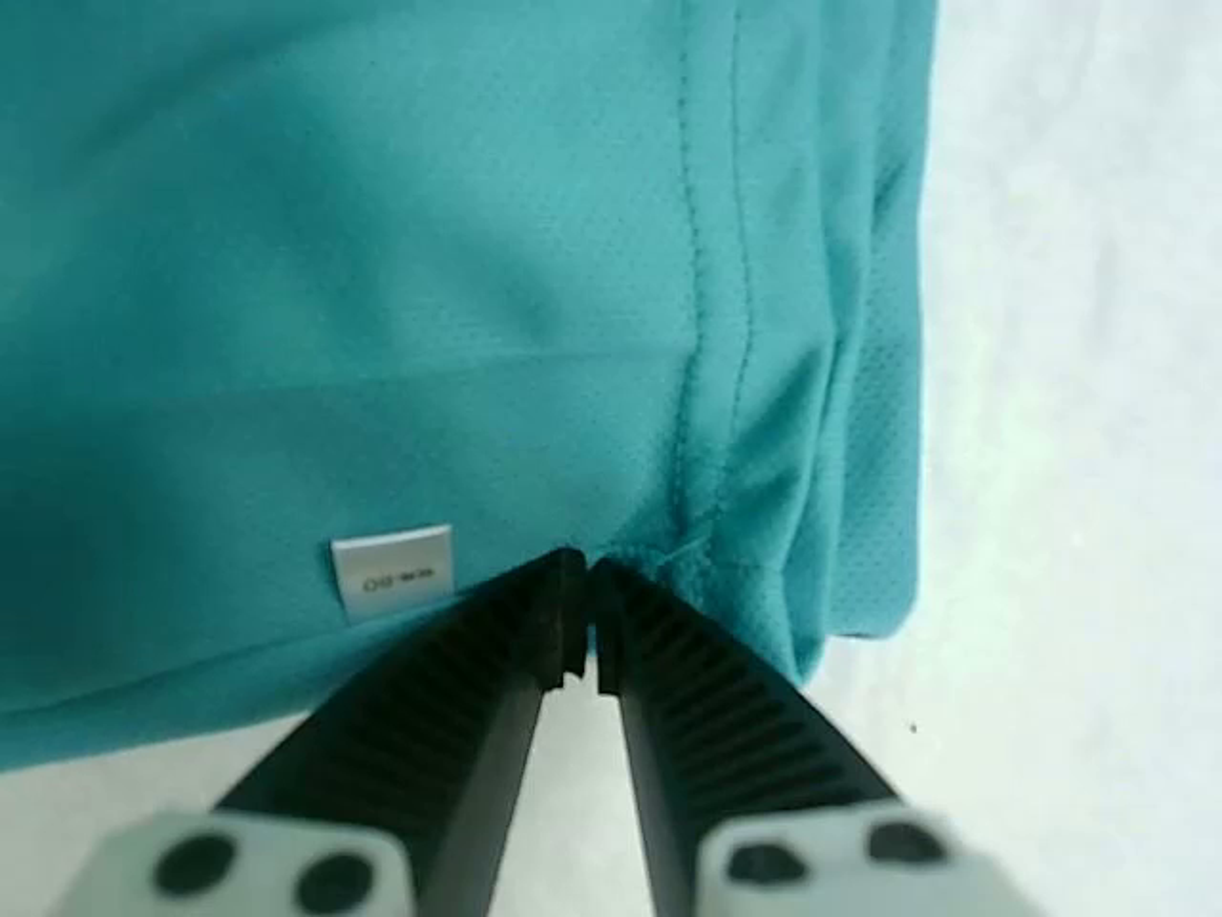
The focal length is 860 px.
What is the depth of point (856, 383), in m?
0.12
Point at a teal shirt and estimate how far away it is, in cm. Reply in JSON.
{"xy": [422, 287], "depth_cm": 11.1}
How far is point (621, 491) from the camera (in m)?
0.12
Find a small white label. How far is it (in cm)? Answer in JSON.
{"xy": [396, 570], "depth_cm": 12.3}
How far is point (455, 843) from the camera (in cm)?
8.3
